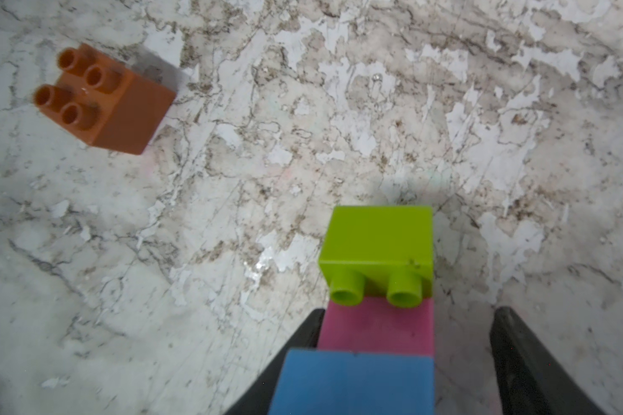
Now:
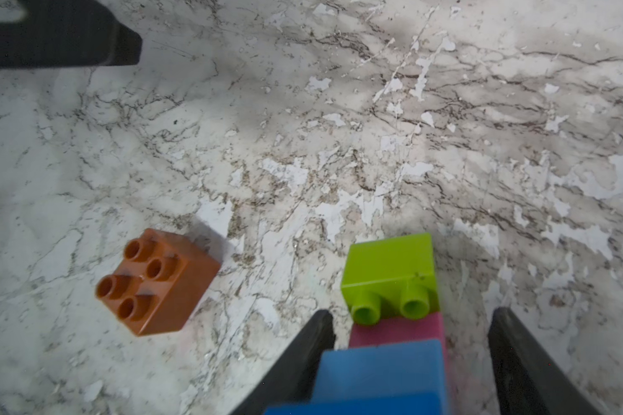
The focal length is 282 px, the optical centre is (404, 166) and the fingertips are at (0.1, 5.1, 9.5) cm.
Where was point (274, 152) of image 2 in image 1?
out of view
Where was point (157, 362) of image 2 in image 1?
[121, 183]
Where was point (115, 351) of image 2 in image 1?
[76, 175]
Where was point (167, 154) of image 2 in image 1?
out of view
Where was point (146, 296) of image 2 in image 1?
[91, 108]
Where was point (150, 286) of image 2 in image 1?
[95, 98]
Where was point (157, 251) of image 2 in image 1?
[96, 63]
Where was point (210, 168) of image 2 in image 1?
out of view
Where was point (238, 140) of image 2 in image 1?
out of view
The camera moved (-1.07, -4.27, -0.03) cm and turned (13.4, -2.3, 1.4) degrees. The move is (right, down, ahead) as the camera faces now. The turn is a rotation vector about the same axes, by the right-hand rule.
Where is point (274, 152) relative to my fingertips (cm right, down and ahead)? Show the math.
Match in image 1: out of view, so can't triangulate
Depth ≈ 15.9 cm
Right of the camera = (x − centre x) × depth / focal length = (274 − 404) × 15.9 / 282 = -7.3 cm
Down from the camera = (y − centre y) × depth / focal length = (152 − 166) × 15.9 / 282 = -0.8 cm
From the fingertips = (right, down, depth) − fingertips = (-7.3, -0.8, 15.9) − (0.1, 5.1, 9.5) = (-7.4, -5.9, 6.4) cm
Is that point where the fingertips would close? no
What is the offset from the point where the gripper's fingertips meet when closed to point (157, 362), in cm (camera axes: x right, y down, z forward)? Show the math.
Match in image 1: (121, 183)
Lens distortion: small, but non-square pixels can throw off triangulation
Depth ≈ 12.8 cm
Right of the camera ≈ -11.3 cm
Down from the camera ≈ 8.3 cm
From the fingertips = (right, down, depth) − fingertips = (-11.3, 8.3, 12.8) − (0.1, 5.1, 9.5) = (-11.4, 3.2, 3.3) cm
Is that point where the fingertips would close? no
